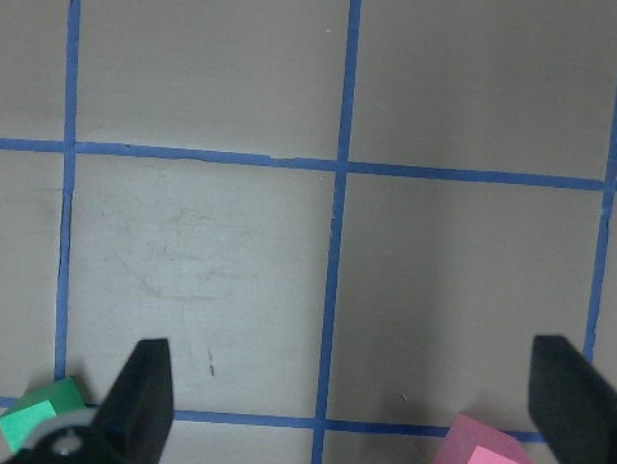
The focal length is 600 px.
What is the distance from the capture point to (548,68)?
0.515 meters

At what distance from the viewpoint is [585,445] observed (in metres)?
0.117

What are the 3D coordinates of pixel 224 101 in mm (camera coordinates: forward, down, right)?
(514, -113, -73)

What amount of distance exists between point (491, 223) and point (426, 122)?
0.352 ft

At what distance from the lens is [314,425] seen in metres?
0.557

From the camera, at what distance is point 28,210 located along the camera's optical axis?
525 millimetres

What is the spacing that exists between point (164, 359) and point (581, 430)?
0.293 feet

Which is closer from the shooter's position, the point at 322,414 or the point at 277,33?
the point at 277,33

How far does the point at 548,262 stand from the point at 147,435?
483mm

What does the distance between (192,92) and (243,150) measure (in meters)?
0.066

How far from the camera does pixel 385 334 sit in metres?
0.546

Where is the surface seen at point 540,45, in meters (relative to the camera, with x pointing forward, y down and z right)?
(0.512, -0.162, 0.201)

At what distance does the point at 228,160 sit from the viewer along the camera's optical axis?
0.522 metres

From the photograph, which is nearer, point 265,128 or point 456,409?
point 265,128

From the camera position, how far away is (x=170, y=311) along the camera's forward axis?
1.772 feet

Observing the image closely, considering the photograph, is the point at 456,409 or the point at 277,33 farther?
the point at 456,409

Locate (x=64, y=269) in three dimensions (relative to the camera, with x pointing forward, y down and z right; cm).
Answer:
(53.3, 3.3, -21.7)

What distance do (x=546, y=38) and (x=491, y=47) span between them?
0.048 m

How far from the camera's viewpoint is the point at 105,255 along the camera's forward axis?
0.532 metres

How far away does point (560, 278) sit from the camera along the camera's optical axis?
21.31 inches

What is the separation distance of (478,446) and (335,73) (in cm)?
33.3
